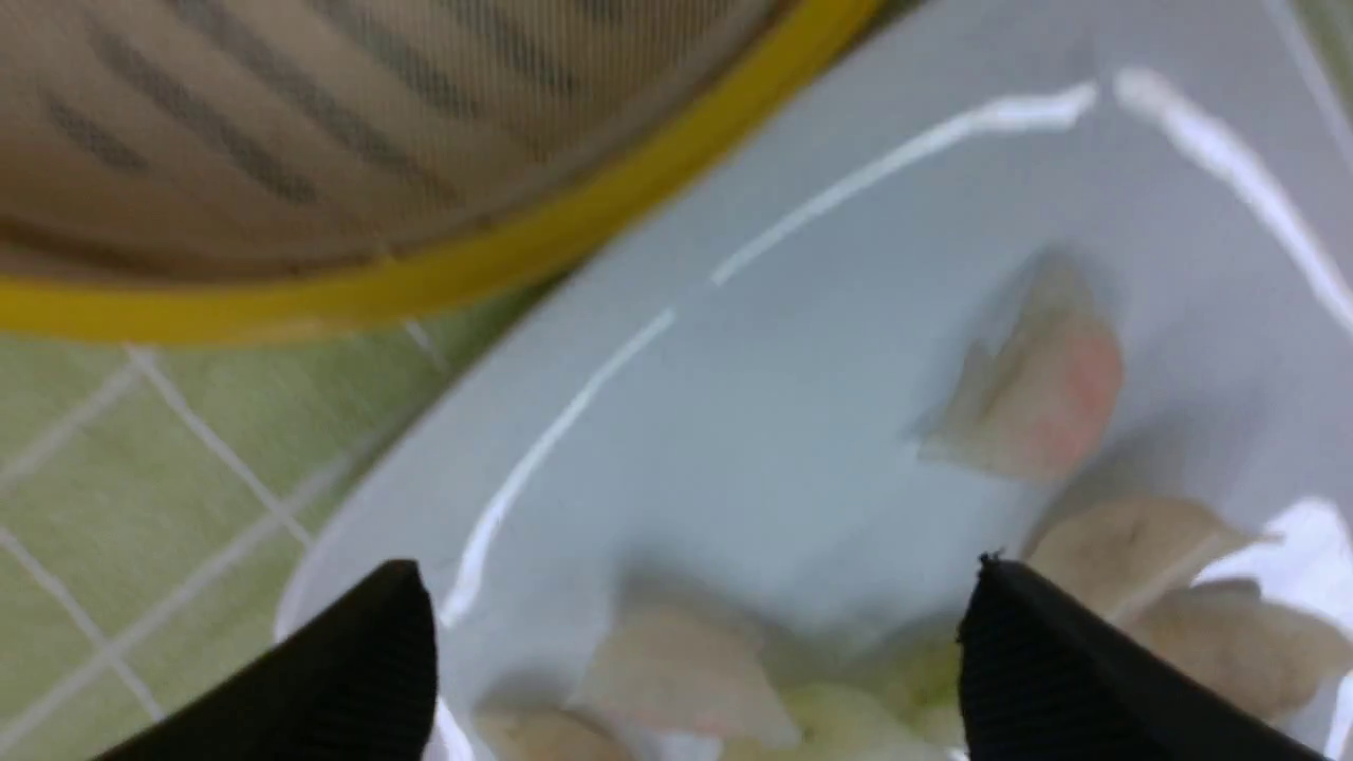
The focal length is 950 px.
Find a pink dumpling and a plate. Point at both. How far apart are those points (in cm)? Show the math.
Pink dumpling: pixel (1048, 397), depth ≈ 20.0 cm
Plate: pixel (803, 424), depth ≈ 19.4 cm
Offset across the image ≈ 5.2 cm
Depth offset = 20.0 − 19.4 = 0.6 cm
Distance = √(offset across the image² + depth offset²) = √(5.2² + 0.6²) = 5.2 cm
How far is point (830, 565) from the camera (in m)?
0.202
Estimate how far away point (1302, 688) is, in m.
0.208
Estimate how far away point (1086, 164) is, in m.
0.189
